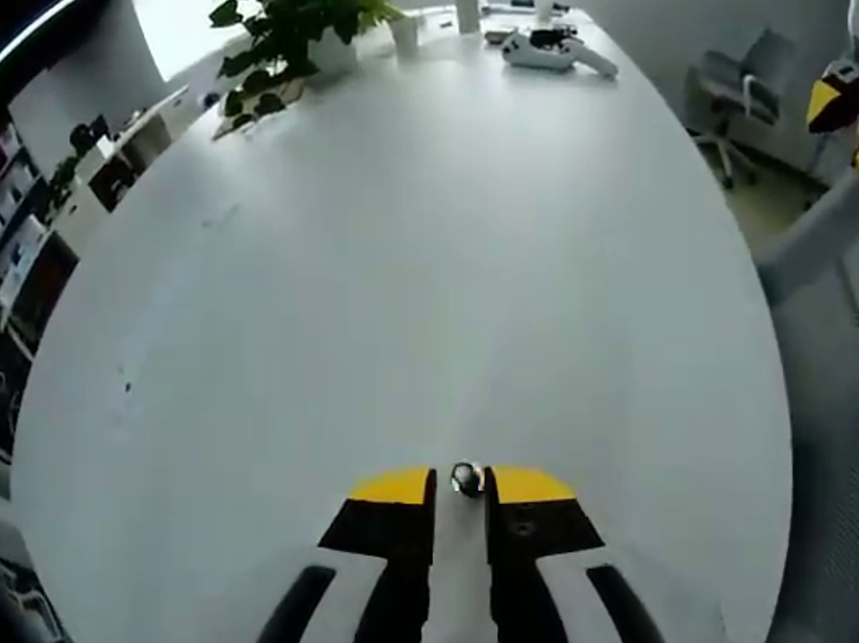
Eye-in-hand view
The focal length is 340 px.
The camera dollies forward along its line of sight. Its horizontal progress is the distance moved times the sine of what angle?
~32 deg

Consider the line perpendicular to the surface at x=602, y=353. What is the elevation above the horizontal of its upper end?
~90 deg

